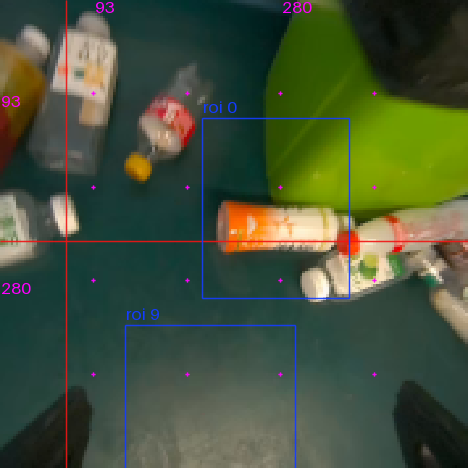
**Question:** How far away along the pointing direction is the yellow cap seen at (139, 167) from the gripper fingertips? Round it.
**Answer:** 30 cm

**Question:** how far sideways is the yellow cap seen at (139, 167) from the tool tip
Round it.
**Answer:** 12 cm left

